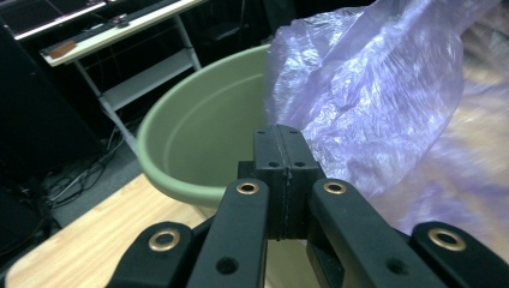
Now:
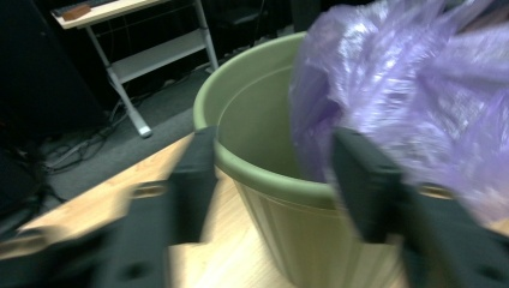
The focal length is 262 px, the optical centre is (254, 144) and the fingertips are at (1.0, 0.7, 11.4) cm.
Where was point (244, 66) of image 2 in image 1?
[199, 85]
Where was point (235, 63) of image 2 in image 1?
[189, 83]
